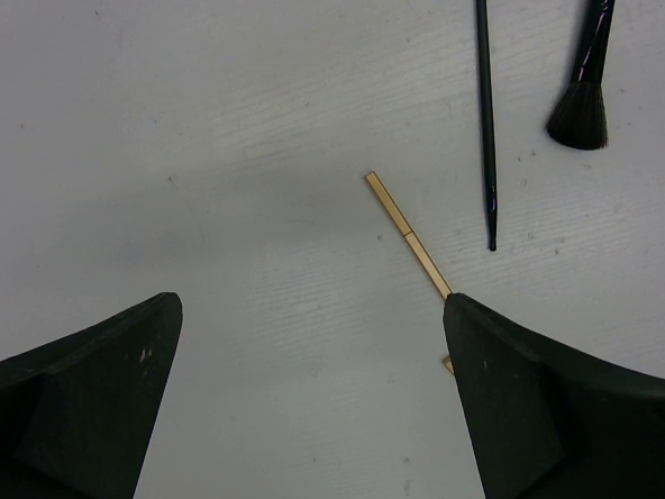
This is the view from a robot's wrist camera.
Input: Distance of the wooden stick at (407, 235) from the lens?
Output: about 0.249 m
Input: From where this photo was taken, how far away is pixel (537, 150)?
Output: about 0.237 m
Input: depth of the thin brush at (486, 114)
Output: about 0.231 m
Input: Between the fuller brush at (581, 108) and the wooden stick at (407, 235), how far is it?
Output: about 0.108 m
Input: What depth would a depth sensor at the camera report for the fuller brush at (581, 108)?
Output: about 0.222 m
